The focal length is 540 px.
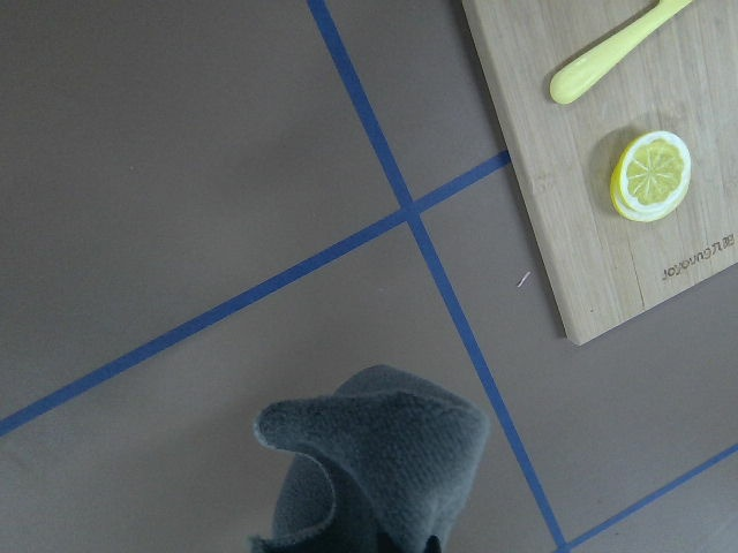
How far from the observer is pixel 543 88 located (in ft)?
1.185

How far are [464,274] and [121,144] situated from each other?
250 mm

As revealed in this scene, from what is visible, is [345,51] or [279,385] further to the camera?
[279,385]

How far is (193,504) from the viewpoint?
0.417m

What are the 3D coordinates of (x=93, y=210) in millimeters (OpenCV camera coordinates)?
(-171, -43, 333)

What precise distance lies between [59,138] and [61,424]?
19.5cm

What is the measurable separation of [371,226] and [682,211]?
0.815 feet

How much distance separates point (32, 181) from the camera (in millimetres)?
320

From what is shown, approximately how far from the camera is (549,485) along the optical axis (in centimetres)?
50.0

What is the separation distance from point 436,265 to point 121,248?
21.7cm

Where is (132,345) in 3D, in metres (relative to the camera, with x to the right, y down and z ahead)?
(-0.162, 0.045, 0.365)

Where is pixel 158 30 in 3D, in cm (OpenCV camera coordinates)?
(-12.2, -14.4, 31.0)

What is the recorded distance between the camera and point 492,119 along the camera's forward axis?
1.230ft

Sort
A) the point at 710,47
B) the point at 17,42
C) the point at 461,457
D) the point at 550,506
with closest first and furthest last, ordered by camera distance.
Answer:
the point at 461,457 → the point at 17,42 → the point at 710,47 → the point at 550,506

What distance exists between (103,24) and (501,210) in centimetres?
28.2

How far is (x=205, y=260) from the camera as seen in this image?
35.9 centimetres

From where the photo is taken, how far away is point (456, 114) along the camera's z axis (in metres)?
0.367

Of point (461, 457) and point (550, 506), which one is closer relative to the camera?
point (461, 457)

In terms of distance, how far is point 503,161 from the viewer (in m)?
0.387

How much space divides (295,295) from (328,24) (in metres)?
0.178

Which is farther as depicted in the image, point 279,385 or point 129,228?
point 279,385

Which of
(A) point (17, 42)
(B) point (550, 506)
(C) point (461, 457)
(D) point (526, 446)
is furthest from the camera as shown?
(B) point (550, 506)

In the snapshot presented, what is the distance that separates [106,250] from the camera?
0.342 m
